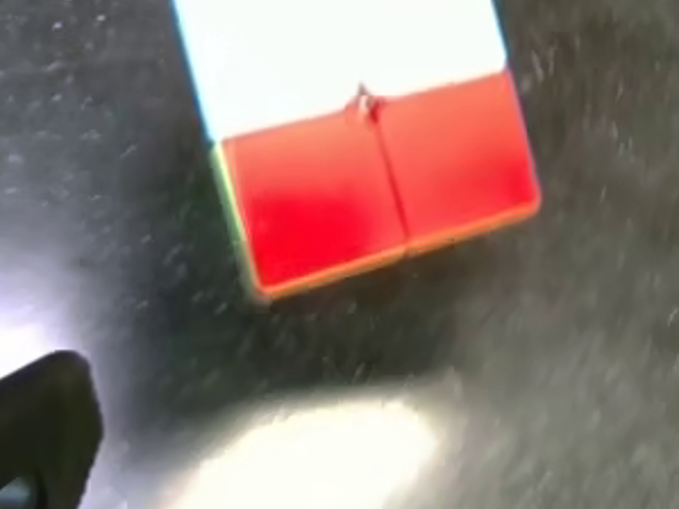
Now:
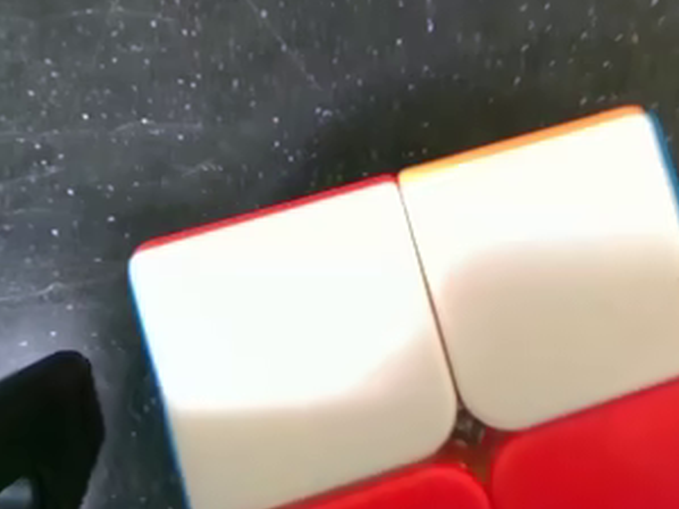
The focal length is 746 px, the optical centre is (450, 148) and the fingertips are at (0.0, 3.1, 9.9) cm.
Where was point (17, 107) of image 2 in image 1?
out of view
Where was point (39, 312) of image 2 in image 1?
[46, 82]
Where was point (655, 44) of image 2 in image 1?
out of view
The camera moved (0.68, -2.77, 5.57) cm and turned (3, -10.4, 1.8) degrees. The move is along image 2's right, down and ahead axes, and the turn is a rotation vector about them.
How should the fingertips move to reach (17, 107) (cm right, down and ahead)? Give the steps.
Match in image 1: out of view, so can't triangulate
Estimated depth ≈ 11.4 cm
Right of the camera = (x − centre x) × depth ÷ focal length = (17 − 450) × 11.4 ÷ 746 = -6.6 cm
Down from the camera = (y − centre y) × depth ÷ focal length = (107 − 148) × 11.4 ÷ 746 = -0.6 cm
From the fingertips = (right, down, depth) − fingertips = (-6.6, -0.6, 11.4) − (0.0, 3.1, 9.9) = (-6.6, -3.7, 1.5) cm
If I closed now, would that point be between the fingertips? no
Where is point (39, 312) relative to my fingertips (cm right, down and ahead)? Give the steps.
Match in image 1: (46, 82)
Lens distortion: small
With the camera's turn undone = (46, 82) rotated by (-3, 10.4, -1.8) degrees = (207, 134)
Parallax in y = 134 − 312 = -178 px
Pixels from centre = 134 − 148 = -14 px
Depth = (focal length × move down − pixels from centre × move ahead) ÷ parallax = (746 × (-2.77) − (-14) × 5.57) ÷ (-178) = (-2066.42 − (-77.98)) ÷ (-178) = -1988.44 ÷ (-178) = 11.2 cm
Right of the camera = (x − centre x) × depth ÷ focal length = (39 − 450) × 11.2 ÷ 746 = -6.2 cm
Down from the camera = (y − centre y) × depth ÷ focal length = (312 − 148) × 11.2 ÷ 746 = 2.5 cm
From the fingertips = (right, down, depth) − fingertips = (-6.2, 2.5, 11.2) − (0.0, 3.1, 9.9) = (-6.2, -0.6, 1.3) cm
If I closed now, would that point be between the fingertips? no
